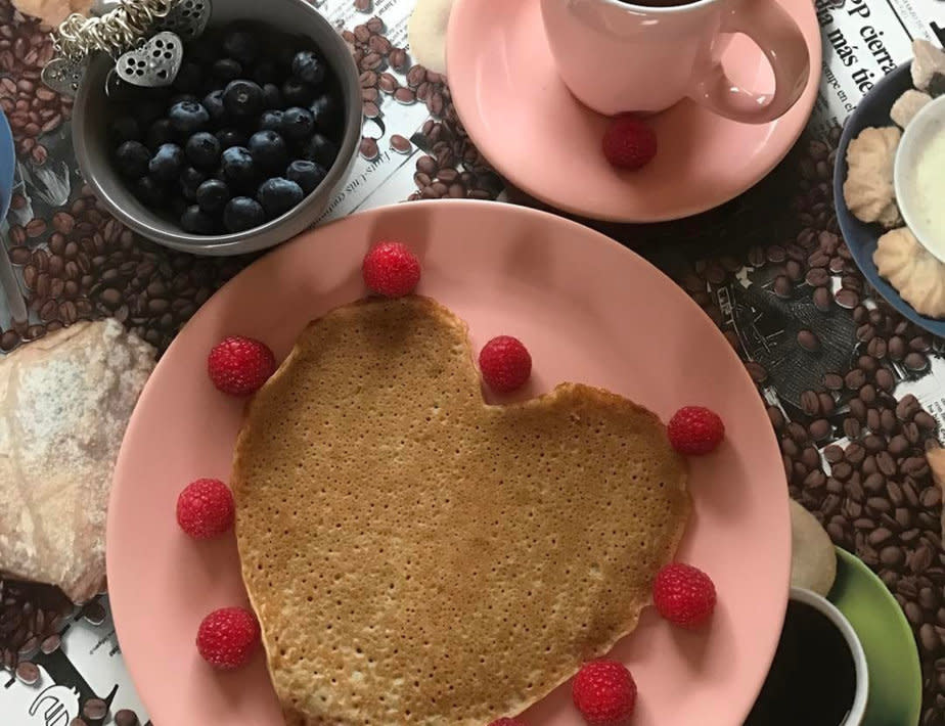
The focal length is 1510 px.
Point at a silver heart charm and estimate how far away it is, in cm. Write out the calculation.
Location: (152, 61)
Opposite edges: (119, 77), (183, 45)
Size in the image = sqrt((183 - 119)^2 + (77 - 45)^2) = 72 px
True size: about 2.5 cm
Depth = focal length * true size / size in the image = 1510 * 2.5 / 72 = 52.4 cm
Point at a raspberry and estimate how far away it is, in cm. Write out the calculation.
Location: (239, 365)
Opposite edges: (207, 368), (274, 362)
Size in the image = sqrt((274 - 207)^2 + (368 - 362)^2) = 67 px
True size: about 2.4 cm
Depth = focal length * true size / size in the image = 1510 * 2.4 / 67 = 54.1 cm
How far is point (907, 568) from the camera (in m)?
0.561
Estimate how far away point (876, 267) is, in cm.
56.8
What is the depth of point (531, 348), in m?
0.555
